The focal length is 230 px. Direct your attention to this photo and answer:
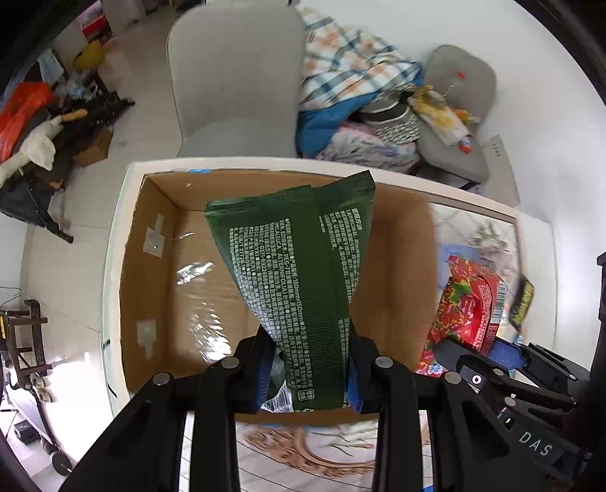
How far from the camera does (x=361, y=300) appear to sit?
0.310 m

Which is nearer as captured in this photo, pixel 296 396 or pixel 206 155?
pixel 296 396

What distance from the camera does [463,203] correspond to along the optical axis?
371 millimetres

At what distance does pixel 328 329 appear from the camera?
85mm

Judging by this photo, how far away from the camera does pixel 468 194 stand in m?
0.374

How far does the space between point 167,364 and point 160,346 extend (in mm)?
34

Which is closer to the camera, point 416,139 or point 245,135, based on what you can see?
point 245,135

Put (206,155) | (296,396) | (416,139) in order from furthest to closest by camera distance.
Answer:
(416,139) → (206,155) → (296,396)

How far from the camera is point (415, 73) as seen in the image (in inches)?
23.03

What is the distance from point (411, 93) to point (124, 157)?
5.144ft

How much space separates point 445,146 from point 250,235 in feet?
3.237

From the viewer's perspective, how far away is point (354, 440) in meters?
0.282

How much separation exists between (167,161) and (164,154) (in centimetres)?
100.7

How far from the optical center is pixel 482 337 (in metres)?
0.112

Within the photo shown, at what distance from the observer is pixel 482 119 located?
28.55 inches

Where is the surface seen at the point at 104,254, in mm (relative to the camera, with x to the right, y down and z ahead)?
(-1059, -18, 892)

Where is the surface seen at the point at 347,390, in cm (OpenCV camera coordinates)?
(1.8, 5.7, 8.8)

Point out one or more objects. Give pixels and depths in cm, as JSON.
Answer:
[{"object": "grey chair", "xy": [231, 79], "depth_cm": 47.7}, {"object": "dark green packet", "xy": [299, 273], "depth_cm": 8.5}, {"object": "open cardboard box", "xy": [189, 295], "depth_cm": 28.5}]
